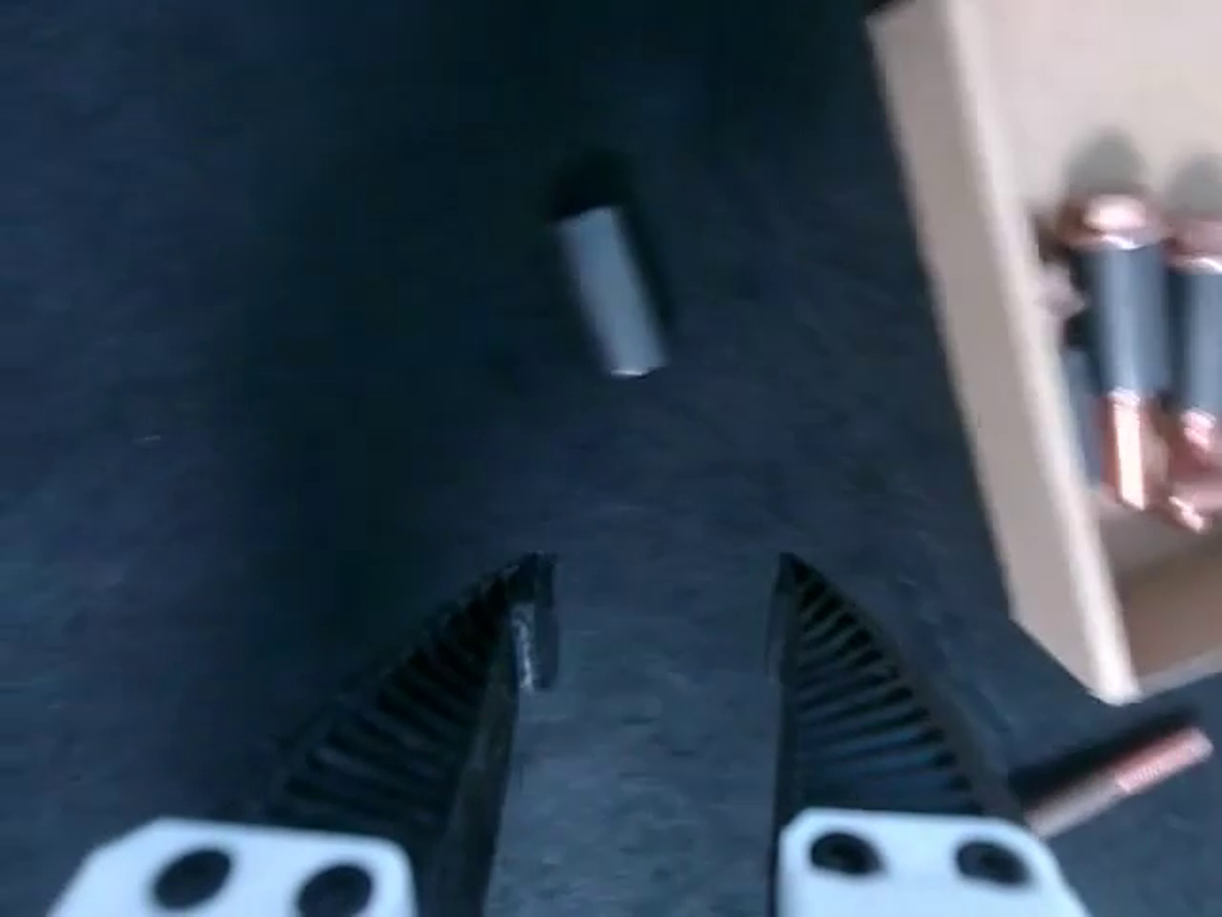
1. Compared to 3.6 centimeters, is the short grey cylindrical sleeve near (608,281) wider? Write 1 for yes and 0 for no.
0
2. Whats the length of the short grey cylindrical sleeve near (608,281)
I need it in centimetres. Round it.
Around 4 centimeters.
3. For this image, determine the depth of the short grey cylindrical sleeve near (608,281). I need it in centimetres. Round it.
Around 19 centimeters.
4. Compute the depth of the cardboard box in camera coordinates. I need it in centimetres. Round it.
Around 20 centimeters.
